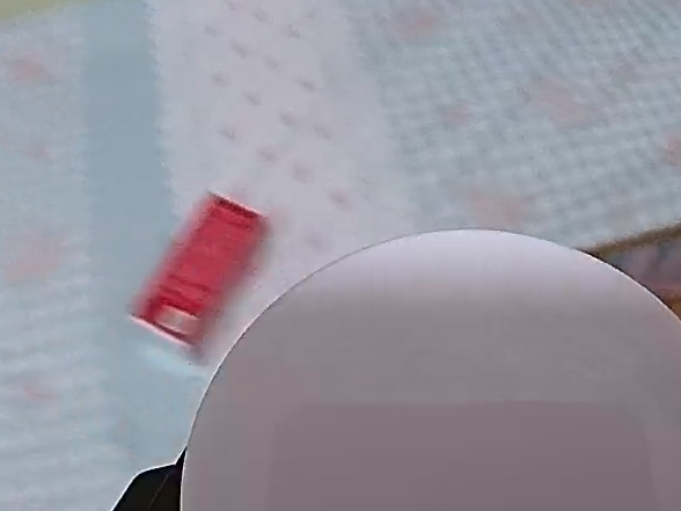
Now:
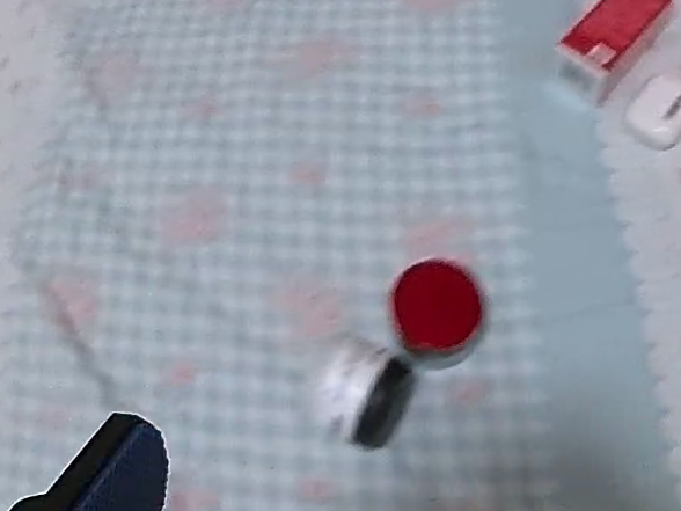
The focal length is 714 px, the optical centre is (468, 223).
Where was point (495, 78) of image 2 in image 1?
[93, 351]
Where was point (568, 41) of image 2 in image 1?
[136, 309]
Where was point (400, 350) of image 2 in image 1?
out of view
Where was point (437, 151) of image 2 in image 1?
[47, 449]
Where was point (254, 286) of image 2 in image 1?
out of view
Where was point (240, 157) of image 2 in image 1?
out of view
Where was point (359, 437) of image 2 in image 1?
out of view
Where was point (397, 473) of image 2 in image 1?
out of view
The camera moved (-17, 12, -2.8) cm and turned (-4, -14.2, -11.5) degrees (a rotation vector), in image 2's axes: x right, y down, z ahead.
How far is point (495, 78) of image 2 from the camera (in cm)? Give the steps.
In image 1: (93, 351)
Lens distortion: too large to triangulate
Estimated depth ≈ 51.6 cm
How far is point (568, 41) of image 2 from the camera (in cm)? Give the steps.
In image 1: (136, 309)
Lens distortion: too large to triangulate
Estimated depth ≈ 48.5 cm
